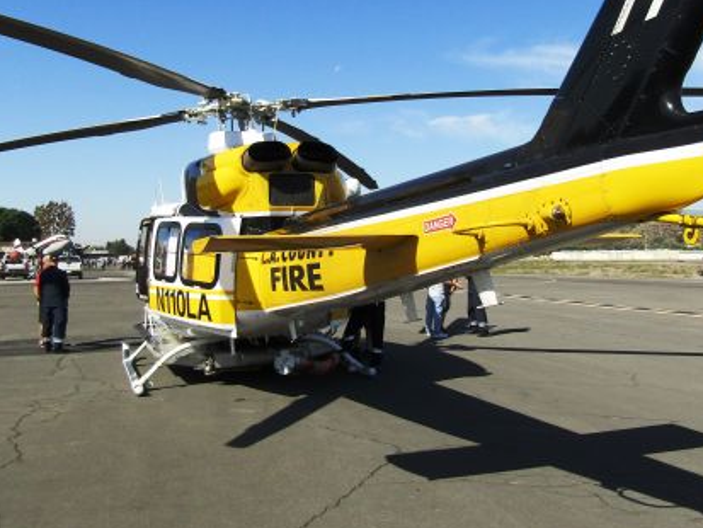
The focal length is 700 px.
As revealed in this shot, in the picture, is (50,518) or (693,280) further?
(693,280)

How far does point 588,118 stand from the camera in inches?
180

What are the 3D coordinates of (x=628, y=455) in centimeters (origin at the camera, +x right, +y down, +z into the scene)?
(245, 168, 621)

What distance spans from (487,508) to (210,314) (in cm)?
441

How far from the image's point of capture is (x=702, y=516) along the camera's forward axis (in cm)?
476

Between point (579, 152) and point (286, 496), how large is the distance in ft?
10.6

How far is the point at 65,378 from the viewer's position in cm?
1019

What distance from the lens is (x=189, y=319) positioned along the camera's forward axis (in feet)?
28.8

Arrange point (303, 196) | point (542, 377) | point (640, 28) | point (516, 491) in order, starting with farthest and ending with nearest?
point (542, 377)
point (303, 196)
point (516, 491)
point (640, 28)

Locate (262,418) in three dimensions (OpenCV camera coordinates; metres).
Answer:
(-0.95, 1.64, 7.65)

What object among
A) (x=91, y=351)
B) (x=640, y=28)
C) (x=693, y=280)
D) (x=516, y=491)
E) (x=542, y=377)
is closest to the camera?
(x=640, y=28)

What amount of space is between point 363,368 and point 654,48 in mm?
6755

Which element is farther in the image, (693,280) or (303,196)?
(693,280)

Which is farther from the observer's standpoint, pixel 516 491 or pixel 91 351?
pixel 91 351

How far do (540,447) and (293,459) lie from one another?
225 cm

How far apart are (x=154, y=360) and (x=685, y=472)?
8292 millimetres

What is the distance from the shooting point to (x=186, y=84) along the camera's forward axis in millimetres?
7807

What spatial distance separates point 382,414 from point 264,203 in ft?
8.92

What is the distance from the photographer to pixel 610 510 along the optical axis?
16.0ft

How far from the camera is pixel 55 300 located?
12755mm

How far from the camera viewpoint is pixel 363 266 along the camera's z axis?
642cm

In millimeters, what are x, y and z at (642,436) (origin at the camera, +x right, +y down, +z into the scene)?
(2826, 1669, 6834)

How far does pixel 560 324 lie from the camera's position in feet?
58.3
